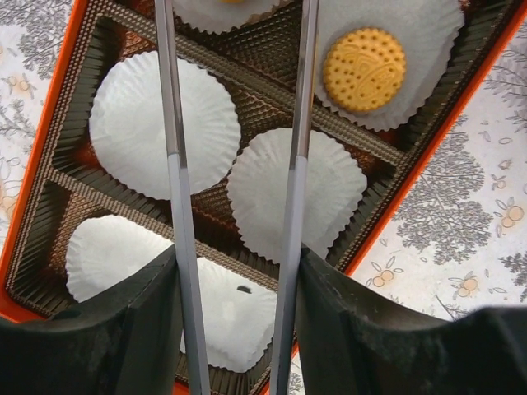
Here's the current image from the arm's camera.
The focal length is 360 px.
With the gripper at the image centre, which of its sides is more likely to bump the swirled orange cookie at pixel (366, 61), right or left?
Answer:
right
If x were measured rightward from the left edge, which of the swirled orange cookie and the image centre would have the higher x, the object or the centre?
Answer:
the object
